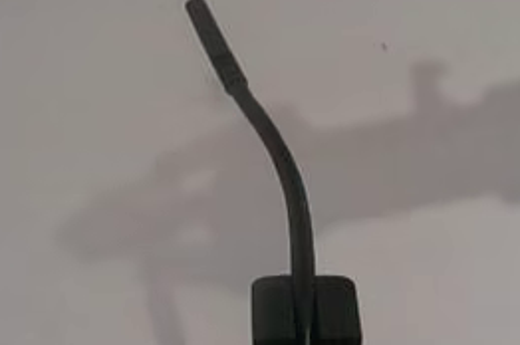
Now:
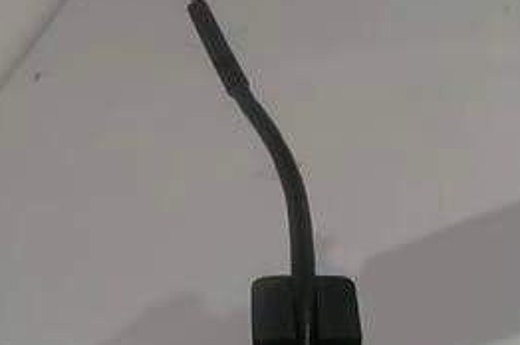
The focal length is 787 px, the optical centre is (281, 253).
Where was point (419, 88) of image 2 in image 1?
[386, 16]
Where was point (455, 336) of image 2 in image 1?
[412, 285]
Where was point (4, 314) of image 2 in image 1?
out of view
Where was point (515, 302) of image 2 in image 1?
[476, 251]
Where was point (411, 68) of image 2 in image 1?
out of view
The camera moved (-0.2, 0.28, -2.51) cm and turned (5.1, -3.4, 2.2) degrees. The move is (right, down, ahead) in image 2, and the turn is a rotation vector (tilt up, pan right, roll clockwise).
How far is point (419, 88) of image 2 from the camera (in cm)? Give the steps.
Match in image 1: (386, 16)
Lens distortion: small
Without the rotation = (386, 16) rotated by (-5.1, 3.4, -2.2) degrees = (423, 84)
Shift in x = 423 - 419 = 4 px, too small to triangulate
Depth by eye: about 44.7 cm
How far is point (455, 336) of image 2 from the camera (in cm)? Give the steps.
Match in image 1: (412, 285)
Lens distortion: small
Without the rotation = (412, 285) rotated by (-5.1, 3.4, -2.2) degrees = (464, 350)
Shift in y = 350 - 336 = 14 px
Pixels from centre = 350 - 253 = 97 px
Depth = (focal length * move down - pixels from centre * move ahead) / shift = (787 * 0.28 - 97 * (-2.51)) / 14 = (220.36 - (-243.47)) / 14 = 463.83 / 14 = 33.1 cm
